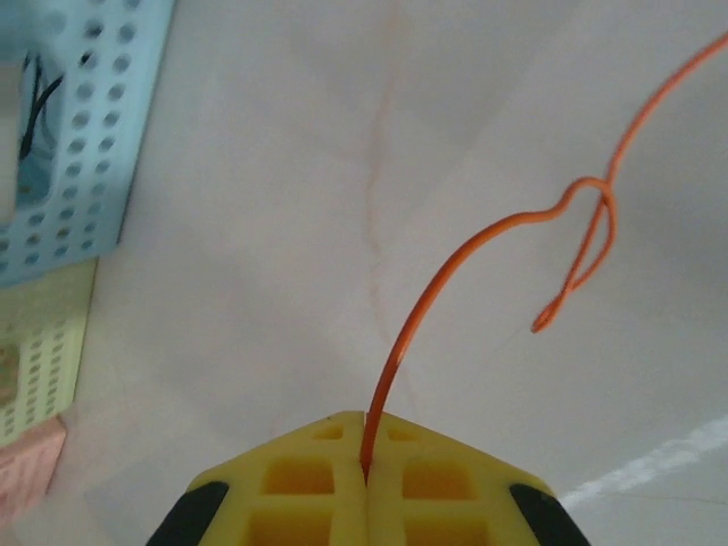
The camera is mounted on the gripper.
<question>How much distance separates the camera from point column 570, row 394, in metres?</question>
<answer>0.155 metres, roughly.</answer>
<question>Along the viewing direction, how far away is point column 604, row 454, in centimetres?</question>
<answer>15.4 centimetres.</answer>
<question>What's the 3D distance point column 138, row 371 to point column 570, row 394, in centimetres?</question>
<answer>About 29.5 centimetres, straight-line.</answer>
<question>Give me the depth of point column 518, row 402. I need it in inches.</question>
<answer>It's about 6.6 inches away.</answer>
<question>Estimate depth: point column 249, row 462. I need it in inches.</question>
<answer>It's about 2.7 inches away.</answer>
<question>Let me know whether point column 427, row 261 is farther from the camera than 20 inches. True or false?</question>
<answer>false</answer>
